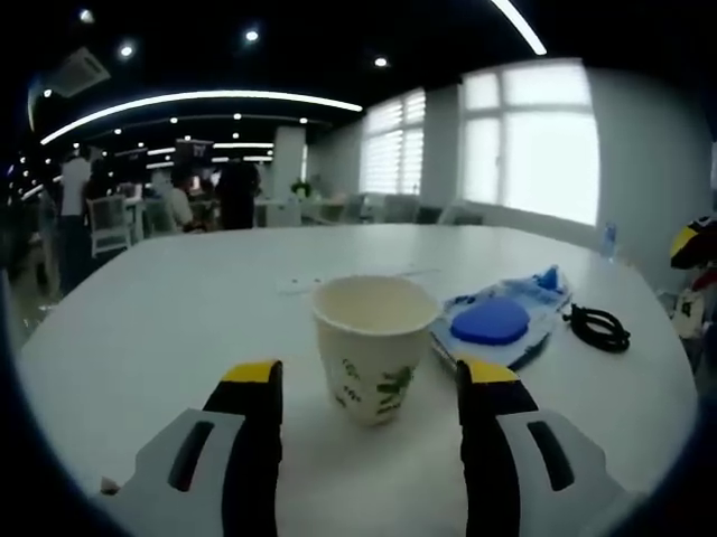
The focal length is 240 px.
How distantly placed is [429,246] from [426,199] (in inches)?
104.32

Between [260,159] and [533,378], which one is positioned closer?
[533,378]

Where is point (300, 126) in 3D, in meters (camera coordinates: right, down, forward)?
(-1.642, -3.277, 4.967)

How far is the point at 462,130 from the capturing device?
8.105 ft

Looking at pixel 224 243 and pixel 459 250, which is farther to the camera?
pixel 459 250

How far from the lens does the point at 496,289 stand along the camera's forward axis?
0.973ft

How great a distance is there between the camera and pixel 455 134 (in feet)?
8.34

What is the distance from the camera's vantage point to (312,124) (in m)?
5.06

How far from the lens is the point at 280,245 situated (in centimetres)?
57.2

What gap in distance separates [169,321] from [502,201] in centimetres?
270.0

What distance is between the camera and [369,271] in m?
0.42

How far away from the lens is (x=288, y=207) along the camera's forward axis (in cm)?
280.3

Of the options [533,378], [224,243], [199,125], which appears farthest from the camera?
[199,125]

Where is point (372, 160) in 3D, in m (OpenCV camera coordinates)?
(0.076, -1.821, 4.026)

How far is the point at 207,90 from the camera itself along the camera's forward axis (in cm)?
231.1

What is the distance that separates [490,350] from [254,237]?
26.28 inches

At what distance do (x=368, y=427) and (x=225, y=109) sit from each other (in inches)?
215.39

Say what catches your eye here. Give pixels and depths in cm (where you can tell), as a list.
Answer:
- blue packet (494, 321): 22.6 cm
- bench (146, 314)
- paper cup (372, 346): 10.0 cm
